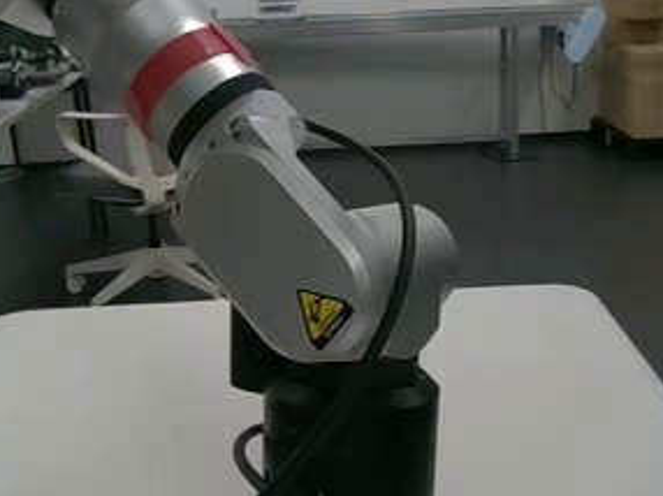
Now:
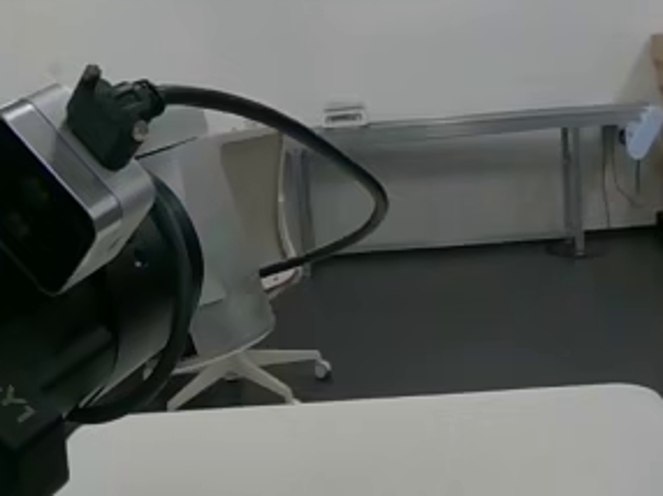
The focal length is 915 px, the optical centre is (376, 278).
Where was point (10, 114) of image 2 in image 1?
moved
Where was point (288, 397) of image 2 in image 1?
[215, 294]
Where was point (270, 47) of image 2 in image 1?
out of view
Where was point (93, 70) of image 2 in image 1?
moved
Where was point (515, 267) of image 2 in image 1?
[449, 169]
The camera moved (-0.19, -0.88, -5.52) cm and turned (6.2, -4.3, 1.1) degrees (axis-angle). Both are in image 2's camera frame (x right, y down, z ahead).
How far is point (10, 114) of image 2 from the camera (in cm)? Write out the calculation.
Match in image 1: it moved, so can't triangulate
Estimated depth ≈ 22.6 cm
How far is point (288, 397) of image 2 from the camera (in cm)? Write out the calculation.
Match in image 1: (215, 294)
Lens distortion: small
Without the rotation = (215, 294) rotated by (-6.2, 4.3, -1.1) degrees = (285, 395)
Disparity in x = 285 - 288 = -3 px, too small to triangulate
Estimated depth ≈ 328.7 cm
